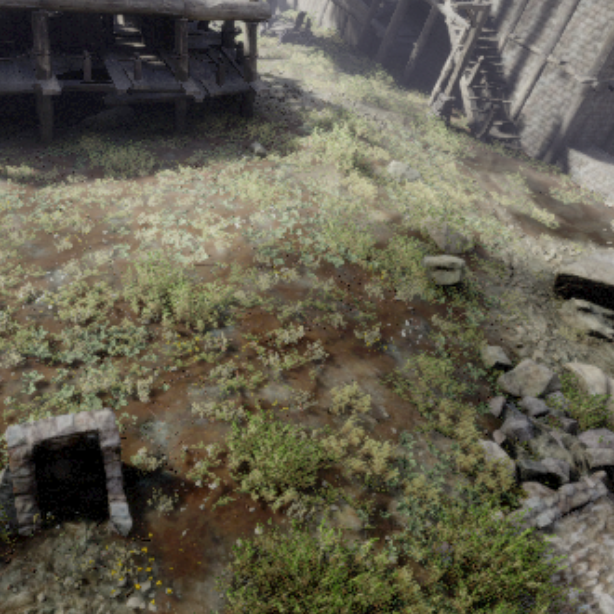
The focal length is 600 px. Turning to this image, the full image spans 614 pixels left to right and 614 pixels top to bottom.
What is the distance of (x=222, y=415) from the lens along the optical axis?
9081 millimetres

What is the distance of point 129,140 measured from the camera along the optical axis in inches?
717

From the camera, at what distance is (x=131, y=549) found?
23.3 ft

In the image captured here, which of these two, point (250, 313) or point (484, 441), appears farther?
point (250, 313)

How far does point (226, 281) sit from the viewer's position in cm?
1236

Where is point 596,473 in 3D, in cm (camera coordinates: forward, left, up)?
(1017, -465, -271)

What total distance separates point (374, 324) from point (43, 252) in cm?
736

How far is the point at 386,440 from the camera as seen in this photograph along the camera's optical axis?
972cm

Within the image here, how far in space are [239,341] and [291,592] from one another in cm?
497

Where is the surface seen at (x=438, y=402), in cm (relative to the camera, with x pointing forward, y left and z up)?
(1087, -228, -171)

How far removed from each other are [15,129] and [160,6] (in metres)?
5.77

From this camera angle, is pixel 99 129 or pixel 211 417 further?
pixel 99 129

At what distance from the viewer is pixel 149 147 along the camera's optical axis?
18.0m

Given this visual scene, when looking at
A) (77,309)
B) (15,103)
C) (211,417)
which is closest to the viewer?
(211,417)

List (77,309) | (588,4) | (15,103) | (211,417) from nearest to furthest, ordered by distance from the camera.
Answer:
(211,417) → (77,309) → (15,103) → (588,4)

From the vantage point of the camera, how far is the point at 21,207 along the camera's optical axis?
14021mm

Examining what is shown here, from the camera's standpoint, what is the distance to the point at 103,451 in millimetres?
7297

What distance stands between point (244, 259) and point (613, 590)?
28.7 feet

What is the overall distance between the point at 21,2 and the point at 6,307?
9056mm

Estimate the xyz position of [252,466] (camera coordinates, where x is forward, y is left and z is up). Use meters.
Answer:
(8.32, 0.80, -2.24)

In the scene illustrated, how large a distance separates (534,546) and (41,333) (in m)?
8.60

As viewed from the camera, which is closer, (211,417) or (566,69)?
(211,417)

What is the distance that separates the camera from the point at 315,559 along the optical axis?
7.64m
